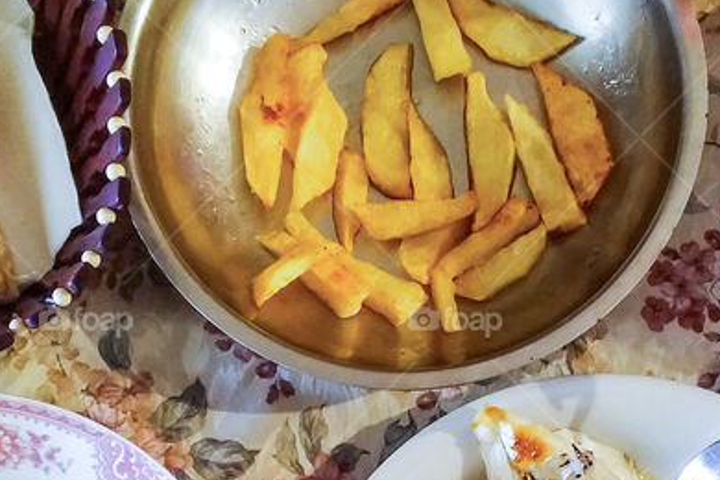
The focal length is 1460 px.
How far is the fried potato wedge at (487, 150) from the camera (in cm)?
54.3
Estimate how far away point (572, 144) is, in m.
0.545
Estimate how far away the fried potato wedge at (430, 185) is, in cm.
54.5
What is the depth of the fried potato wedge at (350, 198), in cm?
54.4
